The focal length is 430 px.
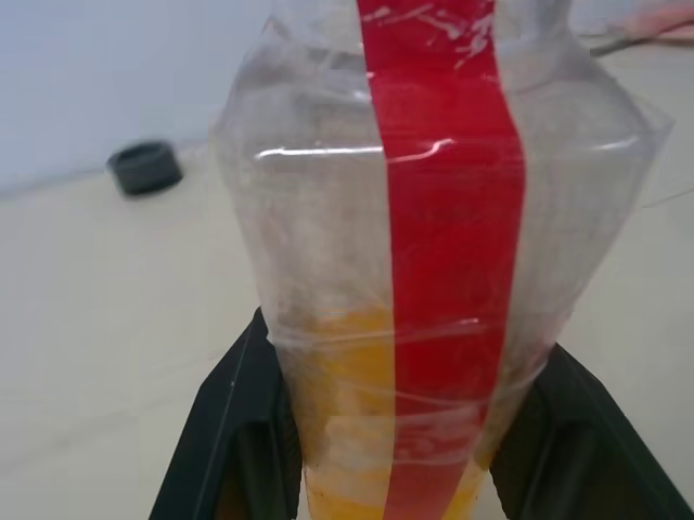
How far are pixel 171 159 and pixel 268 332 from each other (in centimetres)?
41.0

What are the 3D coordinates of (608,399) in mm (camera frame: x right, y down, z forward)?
(41, 21, 66)

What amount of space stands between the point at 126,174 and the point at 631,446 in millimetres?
452

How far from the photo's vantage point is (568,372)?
0.068 m

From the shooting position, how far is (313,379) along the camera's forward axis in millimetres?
62

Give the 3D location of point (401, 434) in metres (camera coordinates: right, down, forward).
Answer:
(0.008, 0.025, 0.062)

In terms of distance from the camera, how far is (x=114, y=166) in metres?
0.422

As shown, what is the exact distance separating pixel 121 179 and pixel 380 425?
43.9cm

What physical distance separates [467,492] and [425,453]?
0.056 feet

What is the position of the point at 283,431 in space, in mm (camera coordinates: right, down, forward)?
(-9, 25, 63)

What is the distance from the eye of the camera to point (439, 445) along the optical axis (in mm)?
63

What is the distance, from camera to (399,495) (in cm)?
6.9

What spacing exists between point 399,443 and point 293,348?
21 mm

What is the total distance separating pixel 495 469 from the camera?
2.80 inches

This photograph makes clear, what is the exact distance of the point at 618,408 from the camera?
6.5 cm

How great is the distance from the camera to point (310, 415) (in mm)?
66

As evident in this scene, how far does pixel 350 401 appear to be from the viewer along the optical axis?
6.1 centimetres

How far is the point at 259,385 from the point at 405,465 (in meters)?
0.025
